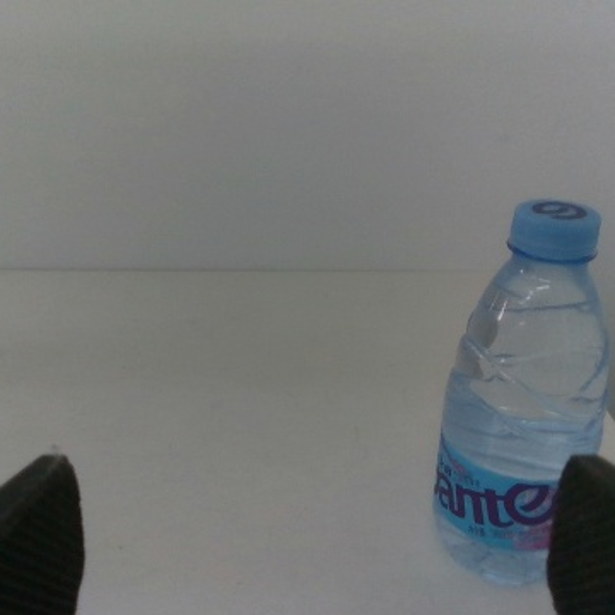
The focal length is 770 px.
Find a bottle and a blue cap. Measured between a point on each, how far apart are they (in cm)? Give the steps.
Bottle: pixel (525, 400), depth ≈ 29.8 cm
Blue cap: pixel (556, 224), depth ≈ 27.4 cm
Offset in the image plane ≈ 6.5 cm
Depth offset = 29.8 - 27.4 = 2.4 cm
Total distance = √(offset in the image plane² + depth offset²) = √(6.5² + 2.4²) = 6.9 cm
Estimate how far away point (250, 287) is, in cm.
61.1
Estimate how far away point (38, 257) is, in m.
0.645
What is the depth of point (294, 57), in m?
0.568
